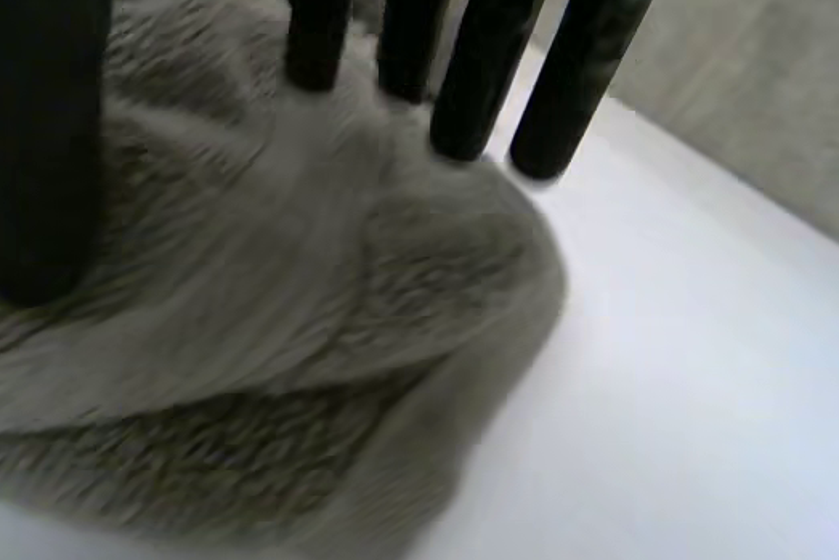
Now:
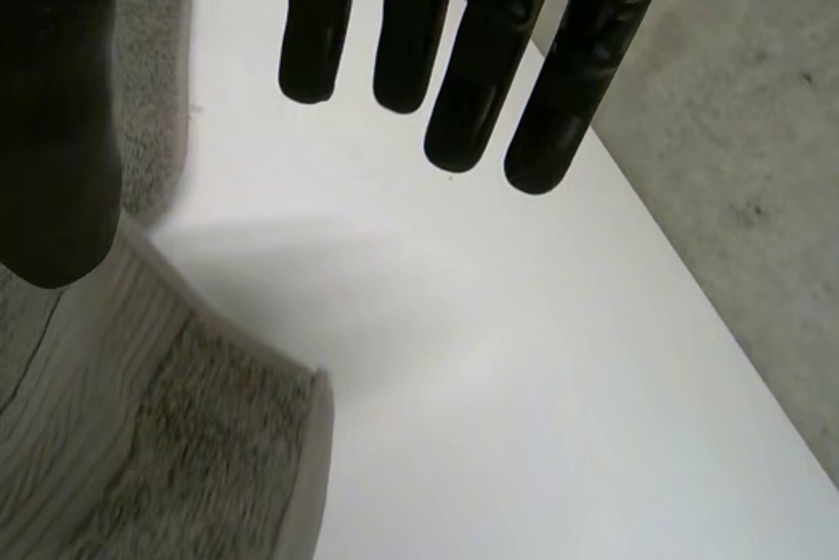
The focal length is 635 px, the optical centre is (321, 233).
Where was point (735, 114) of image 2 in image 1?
out of view
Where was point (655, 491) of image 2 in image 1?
out of view
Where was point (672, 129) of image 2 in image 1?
[835, 136]
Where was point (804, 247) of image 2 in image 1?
out of view
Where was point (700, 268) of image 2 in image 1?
out of view
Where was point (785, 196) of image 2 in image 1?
out of view
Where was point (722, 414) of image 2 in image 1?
out of view
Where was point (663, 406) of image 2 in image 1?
out of view
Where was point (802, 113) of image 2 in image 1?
out of view
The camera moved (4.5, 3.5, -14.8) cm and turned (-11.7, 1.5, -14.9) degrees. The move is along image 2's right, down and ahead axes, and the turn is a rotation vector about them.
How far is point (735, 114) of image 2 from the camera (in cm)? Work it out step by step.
In image 1: out of view, so can't triangulate
Depth: about 56.5 cm
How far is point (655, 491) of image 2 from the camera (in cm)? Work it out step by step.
In image 1: out of view, so can't triangulate
Depth: about 39.2 cm
